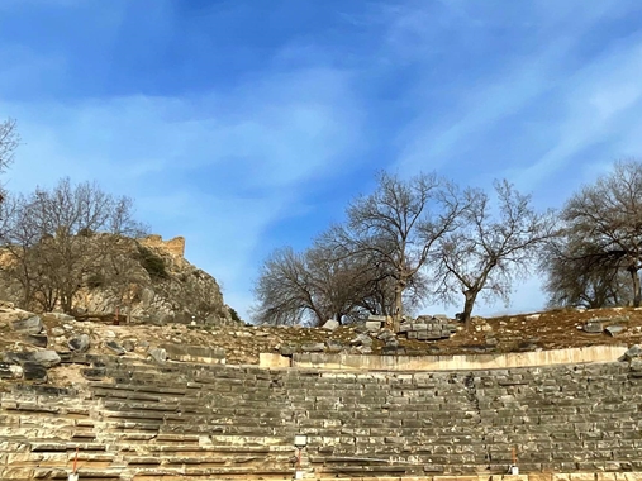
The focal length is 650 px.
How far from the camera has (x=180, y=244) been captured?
5427cm

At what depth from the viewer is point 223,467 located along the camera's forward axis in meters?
14.5

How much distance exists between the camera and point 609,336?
2167cm

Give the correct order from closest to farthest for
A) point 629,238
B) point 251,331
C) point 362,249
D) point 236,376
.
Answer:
1. point 236,376
2. point 251,331
3. point 629,238
4. point 362,249

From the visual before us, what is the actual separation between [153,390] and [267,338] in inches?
235

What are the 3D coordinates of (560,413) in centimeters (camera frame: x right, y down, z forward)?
(667, 482, 1690)

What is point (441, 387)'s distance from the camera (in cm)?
1951

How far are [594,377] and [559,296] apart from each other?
523 inches

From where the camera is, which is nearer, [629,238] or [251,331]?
[251,331]

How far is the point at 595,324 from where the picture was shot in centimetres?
2273

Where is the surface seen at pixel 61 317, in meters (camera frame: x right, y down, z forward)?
(-7.74, 2.44, 20.91)

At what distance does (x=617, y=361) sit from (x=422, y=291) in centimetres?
1390

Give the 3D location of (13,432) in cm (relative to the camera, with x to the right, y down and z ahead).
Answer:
(-595, 386, 1352)

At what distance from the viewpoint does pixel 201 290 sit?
47182mm

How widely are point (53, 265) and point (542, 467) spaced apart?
21764 millimetres

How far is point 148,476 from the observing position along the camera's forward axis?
13.5 meters

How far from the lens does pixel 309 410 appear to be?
59.1 ft

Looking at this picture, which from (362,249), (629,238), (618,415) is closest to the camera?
(618,415)

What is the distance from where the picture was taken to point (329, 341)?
926 inches

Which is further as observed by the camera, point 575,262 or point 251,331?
point 575,262

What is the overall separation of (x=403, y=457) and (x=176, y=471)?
5448 mm

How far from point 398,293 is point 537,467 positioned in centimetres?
1711
